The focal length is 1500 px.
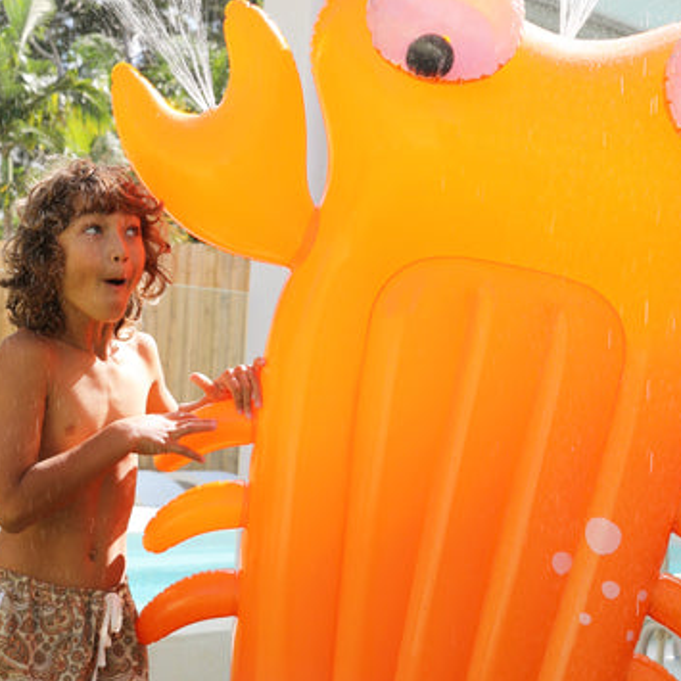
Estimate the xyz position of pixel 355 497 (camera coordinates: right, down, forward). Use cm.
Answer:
(2, 24, 229)

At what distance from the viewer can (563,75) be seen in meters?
2.26

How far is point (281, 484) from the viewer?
89.8 inches

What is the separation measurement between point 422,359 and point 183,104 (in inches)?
661

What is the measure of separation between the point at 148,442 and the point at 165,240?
0.43m

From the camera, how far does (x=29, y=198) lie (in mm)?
2371

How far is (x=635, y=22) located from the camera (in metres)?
5.51

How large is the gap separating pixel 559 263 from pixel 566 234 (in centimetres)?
4

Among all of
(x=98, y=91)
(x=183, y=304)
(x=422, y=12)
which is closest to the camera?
(x=422, y=12)

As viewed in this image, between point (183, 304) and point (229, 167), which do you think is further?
point (183, 304)

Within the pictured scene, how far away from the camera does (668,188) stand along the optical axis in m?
2.25

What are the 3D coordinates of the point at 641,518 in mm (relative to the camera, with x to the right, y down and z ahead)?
(448, 266, 2273)

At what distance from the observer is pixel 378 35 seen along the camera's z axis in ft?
7.22

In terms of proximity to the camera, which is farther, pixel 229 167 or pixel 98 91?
pixel 98 91

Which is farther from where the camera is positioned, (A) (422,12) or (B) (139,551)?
(B) (139,551)

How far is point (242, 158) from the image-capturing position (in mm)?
2344

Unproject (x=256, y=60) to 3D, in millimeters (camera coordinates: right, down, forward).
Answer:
(-133, -443, 2369)

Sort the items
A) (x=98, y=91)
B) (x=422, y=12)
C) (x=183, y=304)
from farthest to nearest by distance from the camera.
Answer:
1. (x=98, y=91)
2. (x=183, y=304)
3. (x=422, y=12)

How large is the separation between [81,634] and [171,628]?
0.16 meters

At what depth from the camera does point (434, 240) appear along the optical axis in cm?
229

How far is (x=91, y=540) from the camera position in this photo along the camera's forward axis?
229cm

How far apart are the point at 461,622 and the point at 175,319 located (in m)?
7.72

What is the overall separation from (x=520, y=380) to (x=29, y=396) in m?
0.74
